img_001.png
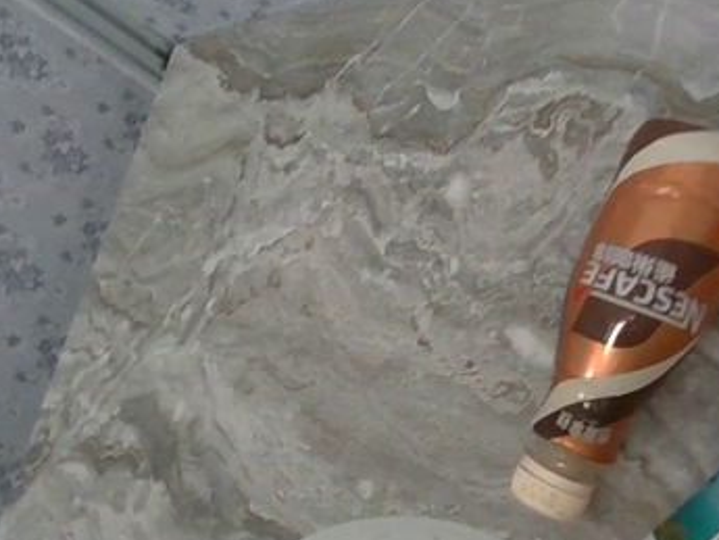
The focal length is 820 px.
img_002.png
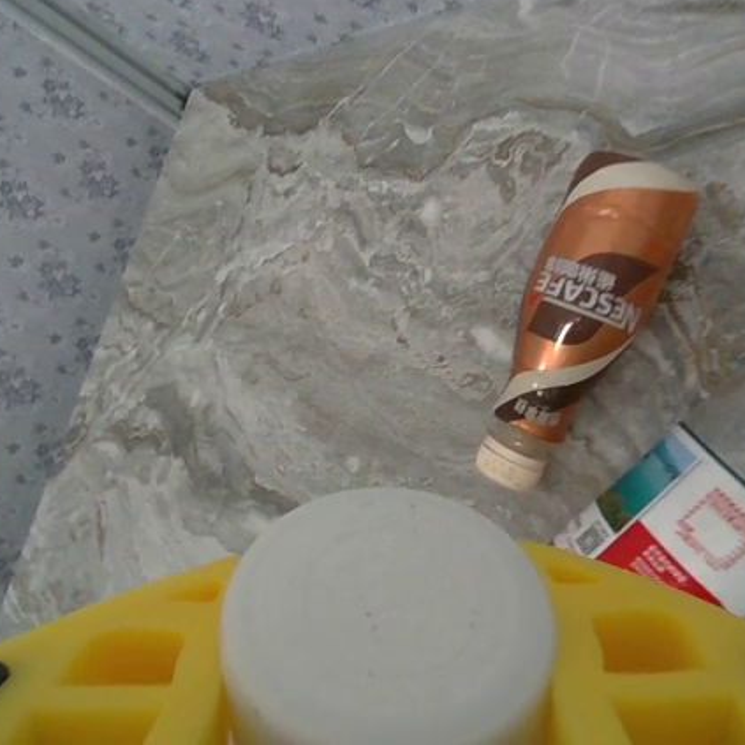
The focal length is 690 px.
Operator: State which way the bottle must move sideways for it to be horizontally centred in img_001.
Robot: Left
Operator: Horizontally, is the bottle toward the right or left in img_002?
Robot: Right
